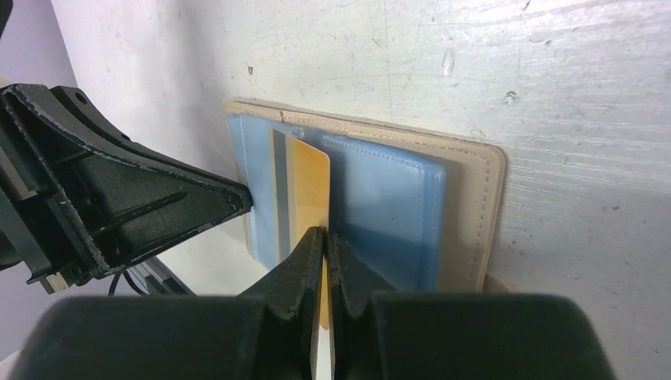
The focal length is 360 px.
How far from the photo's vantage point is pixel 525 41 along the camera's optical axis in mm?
89

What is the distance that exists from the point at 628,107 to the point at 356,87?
82 mm

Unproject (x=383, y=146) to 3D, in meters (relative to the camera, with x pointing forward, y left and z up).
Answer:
(0.131, -0.017, 0.016)

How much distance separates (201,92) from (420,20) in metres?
0.17

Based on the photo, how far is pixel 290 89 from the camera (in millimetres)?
164

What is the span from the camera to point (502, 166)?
102 mm

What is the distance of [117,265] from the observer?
0.607ft

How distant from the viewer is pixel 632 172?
3.18 inches

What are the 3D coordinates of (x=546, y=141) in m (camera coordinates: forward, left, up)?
(0.092, -0.055, 0.013)

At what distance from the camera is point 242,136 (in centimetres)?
20.2

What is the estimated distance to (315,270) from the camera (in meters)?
0.10

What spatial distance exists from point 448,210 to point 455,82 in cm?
4.1

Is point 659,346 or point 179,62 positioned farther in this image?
point 179,62

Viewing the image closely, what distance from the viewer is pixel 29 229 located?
163 mm

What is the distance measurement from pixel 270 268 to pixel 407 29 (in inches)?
6.23

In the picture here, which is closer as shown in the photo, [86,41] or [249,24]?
[249,24]

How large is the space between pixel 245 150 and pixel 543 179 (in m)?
0.15

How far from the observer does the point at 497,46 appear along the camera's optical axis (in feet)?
0.31

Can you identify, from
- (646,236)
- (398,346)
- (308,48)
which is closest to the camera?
(398,346)

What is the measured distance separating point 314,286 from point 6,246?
7.34 inches

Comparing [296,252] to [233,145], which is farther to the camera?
[233,145]

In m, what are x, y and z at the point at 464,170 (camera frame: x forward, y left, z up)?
(0.110, -0.040, 0.006)

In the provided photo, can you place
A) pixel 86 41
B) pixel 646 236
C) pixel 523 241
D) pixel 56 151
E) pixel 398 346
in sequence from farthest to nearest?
1. pixel 86 41
2. pixel 56 151
3. pixel 523 241
4. pixel 646 236
5. pixel 398 346
